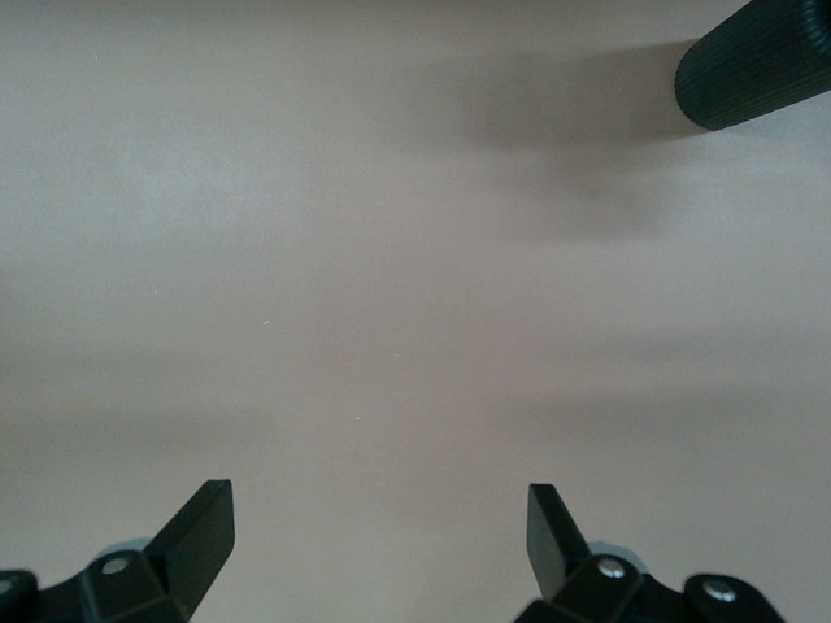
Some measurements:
How far away along the pointing direction is the dark ribbed cylinder from the gripper fingertips, in millimeters? Roughly is fine. Use a full sentence.
Counting only the direction the gripper points, the dark ribbed cylinder is ahead of the jaw tips by 246 millimetres.
Please say if the dark ribbed cylinder is on the left or right of the tool. Use a full sentence.
The dark ribbed cylinder lies to the gripper's right.
